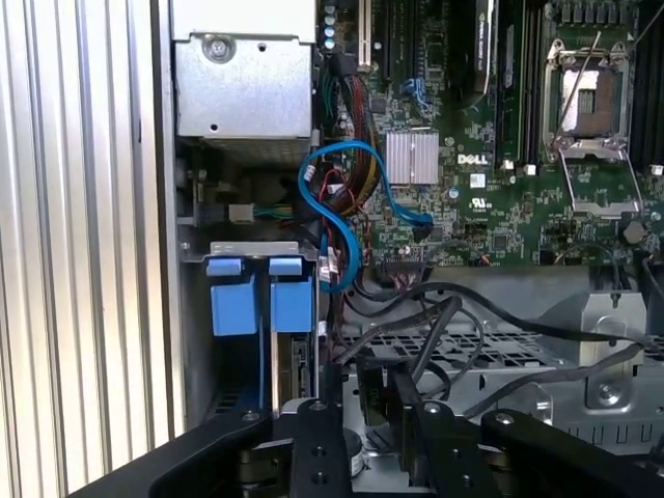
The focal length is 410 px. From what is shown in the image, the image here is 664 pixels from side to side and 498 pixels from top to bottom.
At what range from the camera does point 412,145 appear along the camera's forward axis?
340 millimetres

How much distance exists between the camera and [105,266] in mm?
347

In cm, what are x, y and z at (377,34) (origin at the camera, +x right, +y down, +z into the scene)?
(3.7, -17.8, 33.0)

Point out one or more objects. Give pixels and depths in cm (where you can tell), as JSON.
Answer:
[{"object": "blue cable", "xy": [331, 215]}, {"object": "motherboard", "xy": [498, 208], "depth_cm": 35.9}]

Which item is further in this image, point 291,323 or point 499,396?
point 499,396

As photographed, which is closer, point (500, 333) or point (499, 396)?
point (499, 396)

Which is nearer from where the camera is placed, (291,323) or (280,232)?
(291,323)

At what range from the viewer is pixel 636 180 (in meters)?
0.364

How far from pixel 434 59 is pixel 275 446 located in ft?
1.085

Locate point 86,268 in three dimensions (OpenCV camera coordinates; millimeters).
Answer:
(-207, 12, 346)

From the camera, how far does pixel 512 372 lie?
28.7 cm

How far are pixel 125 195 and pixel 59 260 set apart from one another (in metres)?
0.077

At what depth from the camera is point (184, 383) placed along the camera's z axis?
0.676 feet

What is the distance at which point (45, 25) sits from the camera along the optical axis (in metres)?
0.327

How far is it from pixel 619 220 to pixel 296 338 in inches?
12.92

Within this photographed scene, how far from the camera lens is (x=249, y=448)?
0.102m

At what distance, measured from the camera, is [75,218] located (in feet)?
1.119

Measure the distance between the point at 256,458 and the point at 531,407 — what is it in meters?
0.196
